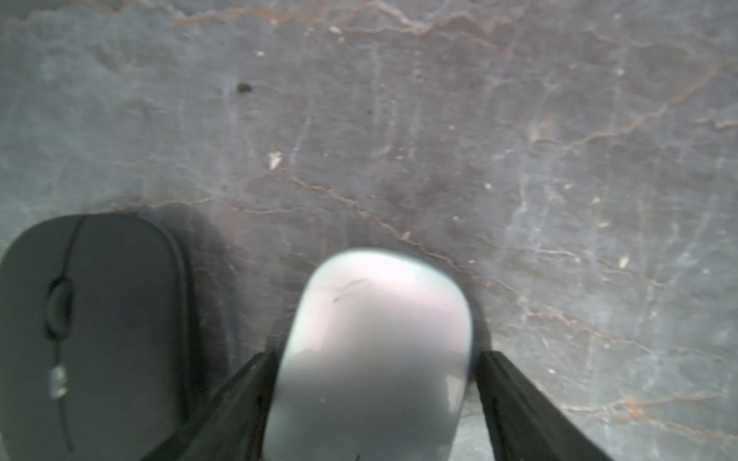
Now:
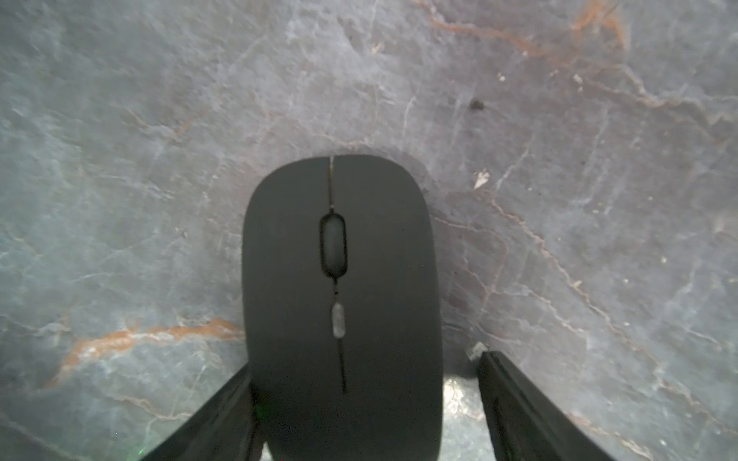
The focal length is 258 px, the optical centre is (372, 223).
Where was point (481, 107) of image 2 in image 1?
[249, 89]
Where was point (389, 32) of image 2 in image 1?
[136, 43]
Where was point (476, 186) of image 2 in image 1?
[272, 167]
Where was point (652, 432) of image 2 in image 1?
[536, 363]
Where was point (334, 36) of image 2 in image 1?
[88, 64]
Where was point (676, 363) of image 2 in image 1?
[538, 287]
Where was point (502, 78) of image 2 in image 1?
[260, 54]
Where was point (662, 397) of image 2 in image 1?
[534, 325]
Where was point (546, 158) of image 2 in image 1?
[331, 119]
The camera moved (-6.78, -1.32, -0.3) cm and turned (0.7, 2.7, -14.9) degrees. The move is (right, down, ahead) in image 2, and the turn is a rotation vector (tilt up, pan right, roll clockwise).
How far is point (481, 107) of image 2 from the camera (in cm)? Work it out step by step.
Same point in image 1: (249, 89)
Lens distortion: small, but non-square pixels can throw off triangulation
Estimated depth ≈ 8.5 cm
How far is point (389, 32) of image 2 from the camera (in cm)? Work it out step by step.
Same point in image 1: (136, 43)
Lens distortion: small, but non-square pixels can throw off triangulation
Estimated depth ≈ 8.2 cm
